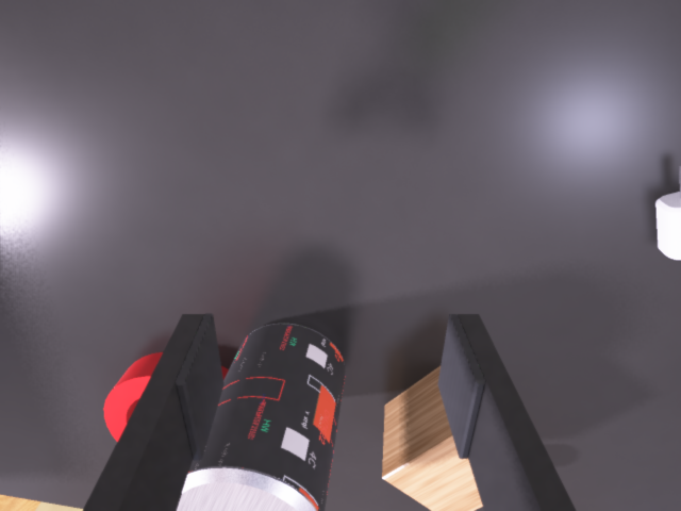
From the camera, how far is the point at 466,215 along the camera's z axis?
0.761 ft

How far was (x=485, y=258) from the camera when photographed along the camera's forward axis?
24.3 cm

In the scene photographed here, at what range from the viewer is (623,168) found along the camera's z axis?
0.691 feet

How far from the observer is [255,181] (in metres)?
0.237

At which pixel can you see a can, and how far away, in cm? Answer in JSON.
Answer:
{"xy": [271, 426], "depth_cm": 21.0}

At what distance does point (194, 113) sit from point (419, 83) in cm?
11.4

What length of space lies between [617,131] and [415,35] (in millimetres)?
104

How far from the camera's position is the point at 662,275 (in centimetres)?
23.5

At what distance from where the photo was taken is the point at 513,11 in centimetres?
18.5

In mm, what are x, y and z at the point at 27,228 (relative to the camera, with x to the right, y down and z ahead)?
(-195, -17, 271)

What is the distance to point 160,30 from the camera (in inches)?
8.09

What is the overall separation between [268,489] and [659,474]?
29.0cm

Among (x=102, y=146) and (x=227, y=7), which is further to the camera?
(x=102, y=146)

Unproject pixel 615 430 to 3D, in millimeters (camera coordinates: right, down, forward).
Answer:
(186, 118, 294)

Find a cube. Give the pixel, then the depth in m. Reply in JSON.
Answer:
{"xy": [426, 450], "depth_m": 0.243}

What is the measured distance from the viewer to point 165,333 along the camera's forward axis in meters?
0.300

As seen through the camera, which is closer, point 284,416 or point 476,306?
point 284,416

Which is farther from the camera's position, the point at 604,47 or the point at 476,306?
the point at 476,306

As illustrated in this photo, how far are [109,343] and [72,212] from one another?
0.102 m
